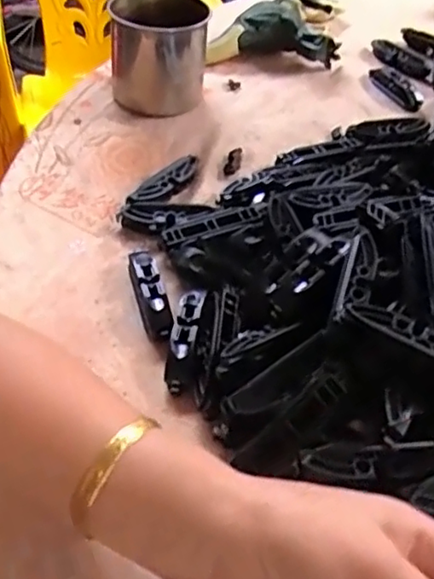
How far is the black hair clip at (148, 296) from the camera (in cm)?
40.4
